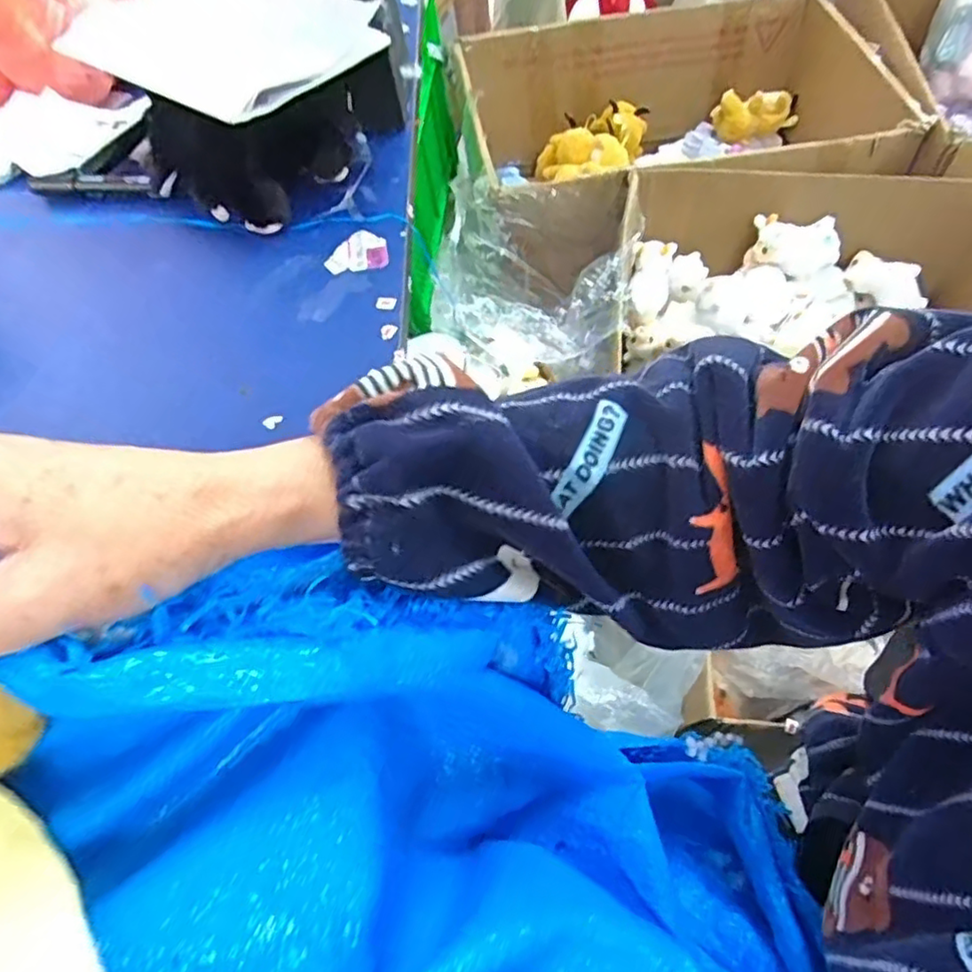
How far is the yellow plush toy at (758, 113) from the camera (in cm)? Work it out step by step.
Edge pixels: (708, 118), (797, 118)
True size ~ 18.1 cm
Apparent size = 797 - 708 = 89 px
Focal length ~ 620 px
Depth = focal length * true size / apparent size = 620 * 18.1 / 89 = 126.1 cm
